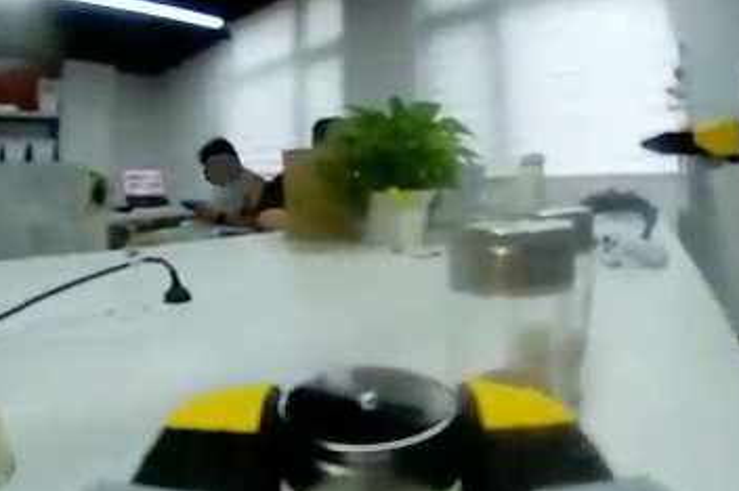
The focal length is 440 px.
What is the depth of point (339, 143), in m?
1.120
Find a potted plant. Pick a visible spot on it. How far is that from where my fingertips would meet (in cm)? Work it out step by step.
Where the fingertips would meet: at (363, 361), depth ≈ 12.4 cm
Potted plant: at (399, 152), depth ≈ 101.6 cm
Forward = object depth - fingertip depth = 101.6 - 12.4 = 89.2 cm
Right of the fingertips ≈ 6.8 cm
Down from the fingertips ≈ -14.5 cm
Distance = √(forward² + right² + down²) = √(89.2² + 6.8² + (-14.5)²) = 90.6 cm
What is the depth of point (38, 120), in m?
3.817
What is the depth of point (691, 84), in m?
1.841
